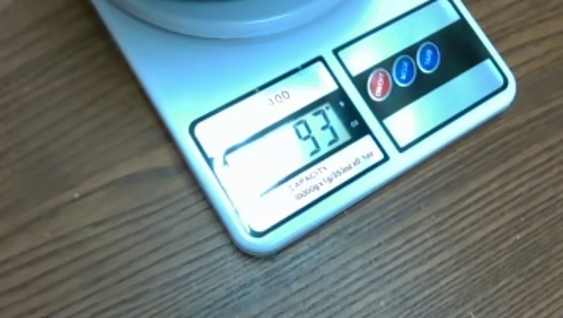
**Question:** How far does pixel (90, 57) lie from the point of view of this shot (cm)?
**Answer:** 25.0 centimeters

**Question:** Which is the more faraway one, pixel (505, 55) or pixel (290, 207)?
**Answer:** pixel (505, 55)

**Question:** Check which of pixel (11, 310) and pixel (543, 136) is farther from the camera.
**Answer:** pixel (543, 136)

**Question:** Distance of pixel (90, 188) from the lens (cm)?
**Answer:** 22.5 centimeters

**Question:** Estimate the distance that separates pixel (90, 188) and pixel (90, 57). I need it in cm.
**Answer:** 6.6 centimeters

**Question:** What distance separates pixel (260, 85) from the camera (cm)?
**Answer:** 22.3 centimeters

**Question:** How far is pixel (543, 136) located from pixel (290, 207) (cm)?
**Answer:** 13.3 centimeters

